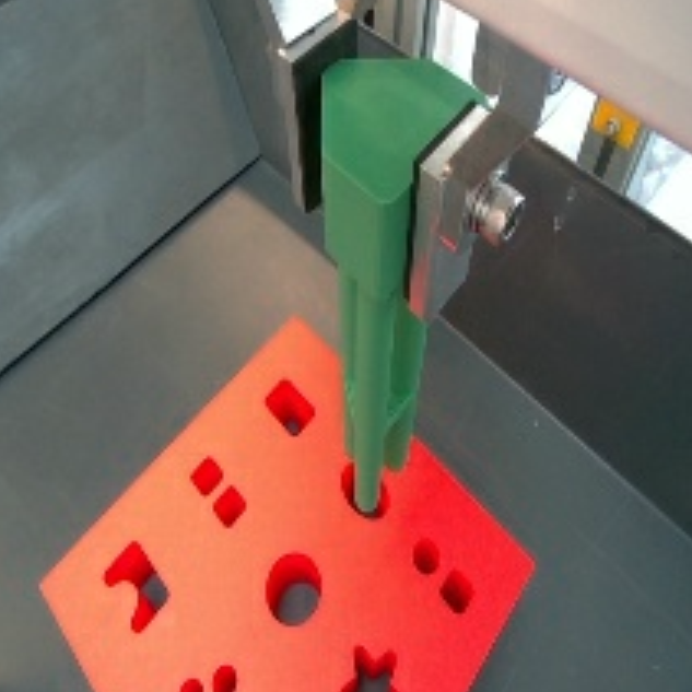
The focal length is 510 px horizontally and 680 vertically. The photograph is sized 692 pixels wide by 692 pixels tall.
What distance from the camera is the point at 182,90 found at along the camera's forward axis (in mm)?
514

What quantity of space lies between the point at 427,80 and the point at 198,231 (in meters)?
0.439

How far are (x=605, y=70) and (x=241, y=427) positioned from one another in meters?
0.340

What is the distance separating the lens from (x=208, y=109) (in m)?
0.533

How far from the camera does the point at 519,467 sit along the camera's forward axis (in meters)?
0.419

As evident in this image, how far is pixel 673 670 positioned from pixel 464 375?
0.220 metres

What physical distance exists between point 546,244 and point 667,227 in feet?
0.268

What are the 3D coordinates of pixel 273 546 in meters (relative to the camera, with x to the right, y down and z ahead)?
(-0.048, 0.100, 0.341)

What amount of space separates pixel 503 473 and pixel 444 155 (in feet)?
1.117

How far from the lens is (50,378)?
454mm

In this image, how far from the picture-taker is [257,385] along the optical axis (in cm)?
39.4

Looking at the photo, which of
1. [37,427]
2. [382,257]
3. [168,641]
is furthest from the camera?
[37,427]

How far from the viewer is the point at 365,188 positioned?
0.382ft

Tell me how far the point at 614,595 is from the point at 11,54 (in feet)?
1.924

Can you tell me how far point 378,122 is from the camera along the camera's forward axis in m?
0.126

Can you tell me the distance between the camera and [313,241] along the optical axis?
527 mm

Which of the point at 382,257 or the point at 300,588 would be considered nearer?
the point at 382,257

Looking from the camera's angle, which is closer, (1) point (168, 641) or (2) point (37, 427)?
(1) point (168, 641)

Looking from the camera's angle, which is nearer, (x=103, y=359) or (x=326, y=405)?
(x=326, y=405)

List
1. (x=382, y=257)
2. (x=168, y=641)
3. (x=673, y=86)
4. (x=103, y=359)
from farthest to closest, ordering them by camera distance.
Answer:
(x=103, y=359) → (x=168, y=641) → (x=382, y=257) → (x=673, y=86)

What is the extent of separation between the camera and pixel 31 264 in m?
0.461

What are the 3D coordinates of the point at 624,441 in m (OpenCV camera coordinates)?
(0.219, 0.056, 0.398)

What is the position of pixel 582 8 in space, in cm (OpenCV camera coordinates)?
(3.0, -3.2, 6.3)
